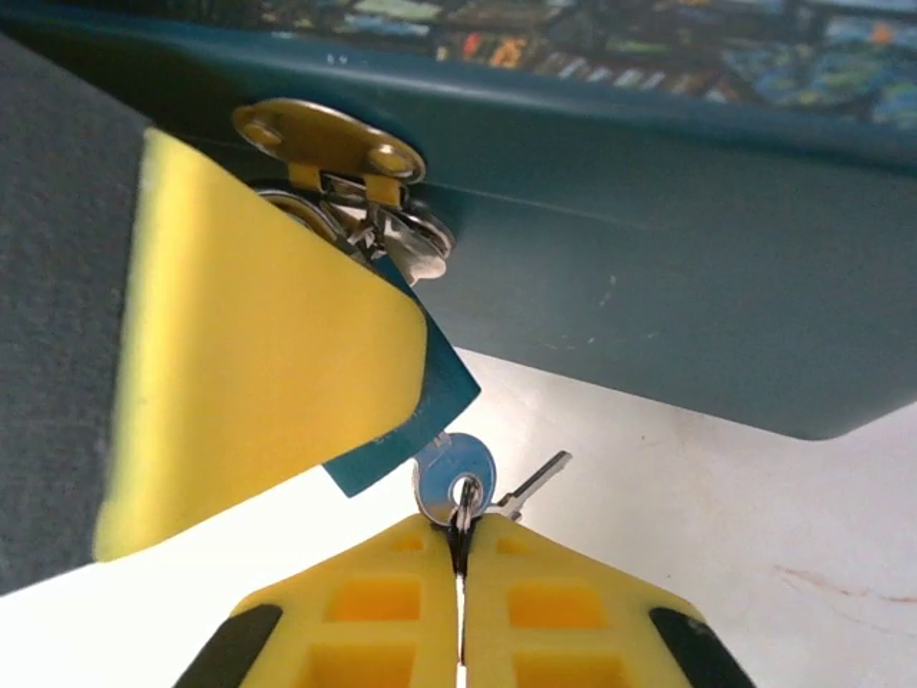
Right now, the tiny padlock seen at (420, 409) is 0.030 metres from the gripper tips.
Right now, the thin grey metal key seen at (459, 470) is 0.017 metres from the gripper tips.
